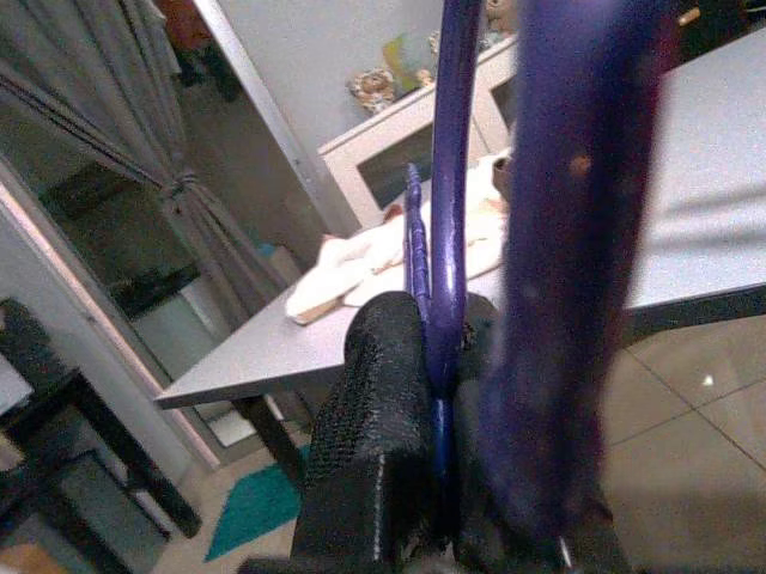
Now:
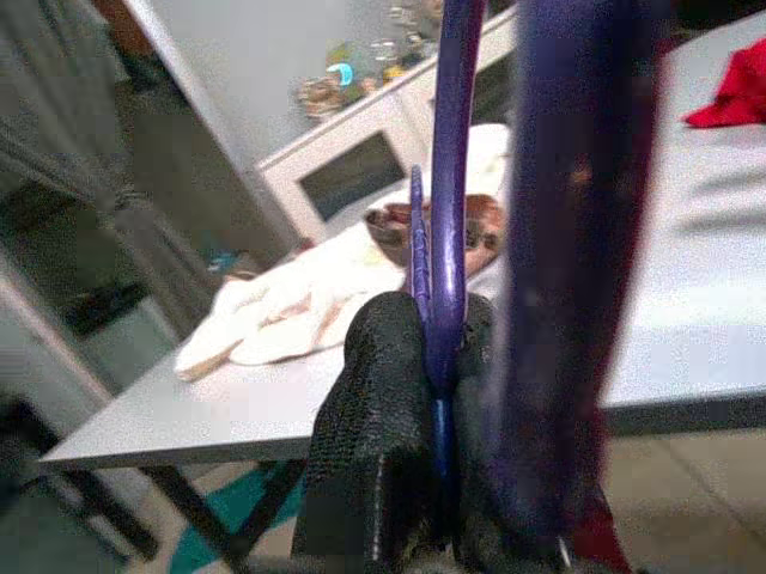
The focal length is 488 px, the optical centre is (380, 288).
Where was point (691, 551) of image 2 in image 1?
[758, 540]
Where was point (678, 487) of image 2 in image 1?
[740, 477]
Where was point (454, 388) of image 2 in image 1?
on the gripper
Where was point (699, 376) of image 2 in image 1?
out of view
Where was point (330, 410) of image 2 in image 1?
on the gripper
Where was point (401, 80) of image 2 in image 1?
hidden
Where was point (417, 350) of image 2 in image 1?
on the gripper
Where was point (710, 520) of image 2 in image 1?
out of view
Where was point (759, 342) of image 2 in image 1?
out of view
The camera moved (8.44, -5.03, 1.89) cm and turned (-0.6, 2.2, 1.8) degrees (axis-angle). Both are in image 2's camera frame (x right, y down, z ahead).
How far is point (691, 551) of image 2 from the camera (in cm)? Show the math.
Match in image 1: (758, 540)
Lens distortion: small
Corrected for the turn = (758, 540) rotated by (0.6, -2.2, -1.8) degrees = (734, 515)
Disparity in x = 734 - 691 = 43 px
Pixels from centre = 734 - 380 = 354 px
Depth = (focal length * move right - pixels from centre * move ahead) / disparity = (488 * 8.44 - 354 * 1.89) / 43 = (4118.72 - 669.06) / 43 = 3449.66 / 43 = 80.2 cm
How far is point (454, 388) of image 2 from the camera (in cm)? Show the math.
Match in image 1: it moves with the camera, so can't triangulate
Estimated depth ~ 7.1 cm
